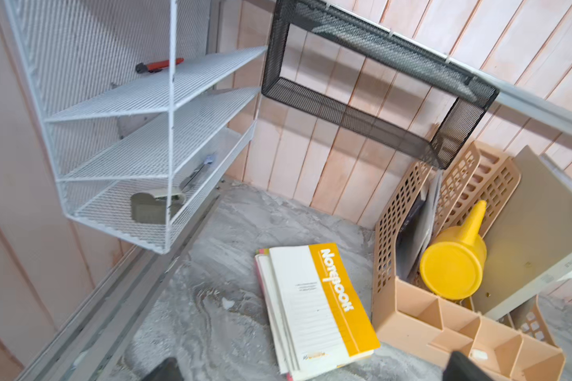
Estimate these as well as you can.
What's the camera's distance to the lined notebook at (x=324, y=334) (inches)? The depth of the lined notebook at (x=324, y=334) is 15.9 inches.
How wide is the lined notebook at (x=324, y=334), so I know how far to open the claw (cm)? From the image, the width of the lined notebook at (x=324, y=334) is estimated at 15.3 centimetres.
